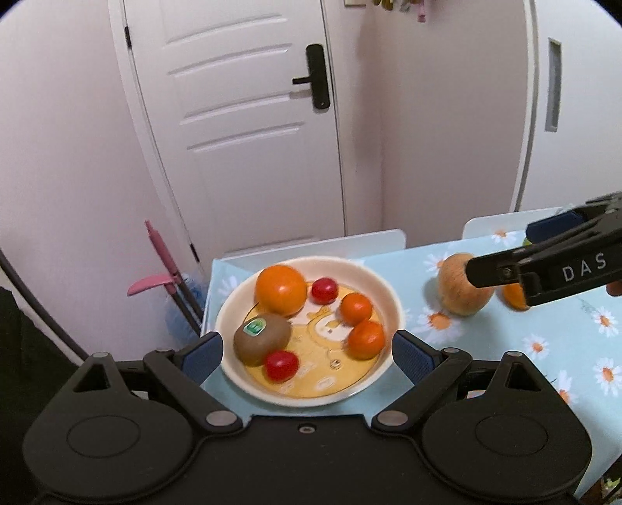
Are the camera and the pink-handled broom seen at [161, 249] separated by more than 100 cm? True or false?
False
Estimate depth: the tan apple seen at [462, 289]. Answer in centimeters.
27.7
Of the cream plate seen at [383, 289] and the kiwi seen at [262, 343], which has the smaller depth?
kiwi
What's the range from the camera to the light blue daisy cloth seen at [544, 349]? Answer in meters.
0.245
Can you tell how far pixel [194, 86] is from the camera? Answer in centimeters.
90.5
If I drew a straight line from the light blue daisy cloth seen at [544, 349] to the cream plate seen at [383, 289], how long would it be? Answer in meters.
0.219
